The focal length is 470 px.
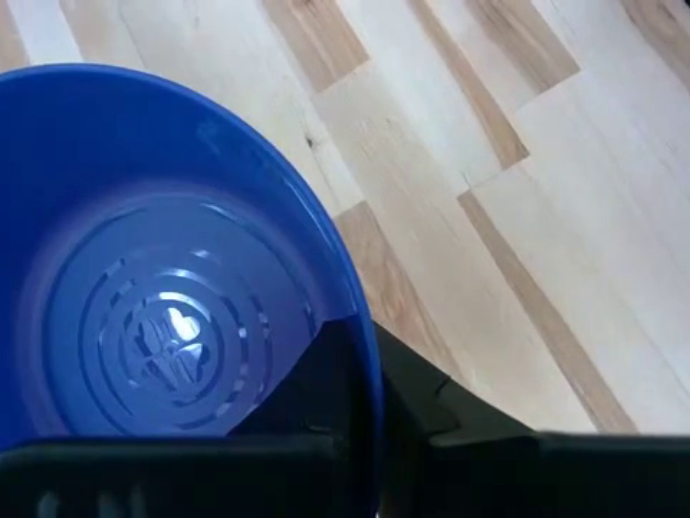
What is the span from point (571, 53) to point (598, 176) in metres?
0.07

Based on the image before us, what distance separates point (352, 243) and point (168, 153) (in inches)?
7.00

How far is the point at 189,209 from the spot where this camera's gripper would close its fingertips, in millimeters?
59

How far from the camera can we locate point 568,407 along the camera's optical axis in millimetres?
242

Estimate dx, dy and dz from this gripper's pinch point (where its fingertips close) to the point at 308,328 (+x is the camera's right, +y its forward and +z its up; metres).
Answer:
(-0.012, 0.016, 0.001)

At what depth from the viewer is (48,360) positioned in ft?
0.43

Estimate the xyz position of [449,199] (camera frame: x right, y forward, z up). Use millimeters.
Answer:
(58, 269, 34)

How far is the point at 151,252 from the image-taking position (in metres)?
0.13

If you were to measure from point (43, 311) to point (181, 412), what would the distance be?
50mm

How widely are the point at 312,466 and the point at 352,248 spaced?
247mm

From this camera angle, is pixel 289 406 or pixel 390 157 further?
pixel 390 157

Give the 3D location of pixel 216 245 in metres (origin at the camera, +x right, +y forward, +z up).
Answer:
(-0.037, 0.129, 0.004)

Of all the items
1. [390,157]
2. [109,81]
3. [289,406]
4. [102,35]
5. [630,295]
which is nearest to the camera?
[289,406]

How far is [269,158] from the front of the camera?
88mm

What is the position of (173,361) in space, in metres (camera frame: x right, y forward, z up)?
(-0.050, 0.132, -0.030)

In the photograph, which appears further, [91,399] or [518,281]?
[518,281]

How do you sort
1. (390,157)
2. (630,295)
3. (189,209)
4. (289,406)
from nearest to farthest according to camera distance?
(289,406) < (189,209) < (630,295) < (390,157)

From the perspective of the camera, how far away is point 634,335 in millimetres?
239

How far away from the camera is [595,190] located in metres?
0.25

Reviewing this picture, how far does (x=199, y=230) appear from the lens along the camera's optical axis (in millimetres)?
129

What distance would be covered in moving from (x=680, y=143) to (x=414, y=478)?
0.25m

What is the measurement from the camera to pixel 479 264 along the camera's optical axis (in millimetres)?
261

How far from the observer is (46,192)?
114 millimetres

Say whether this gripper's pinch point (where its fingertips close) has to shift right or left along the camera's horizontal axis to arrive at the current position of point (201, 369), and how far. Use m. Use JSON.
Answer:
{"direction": "left", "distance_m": 0.044}

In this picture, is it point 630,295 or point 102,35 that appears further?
point 102,35

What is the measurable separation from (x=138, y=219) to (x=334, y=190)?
17.1 centimetres

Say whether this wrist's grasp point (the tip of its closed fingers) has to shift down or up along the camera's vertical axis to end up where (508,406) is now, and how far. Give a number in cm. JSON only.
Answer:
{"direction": "down", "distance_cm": 5.7}
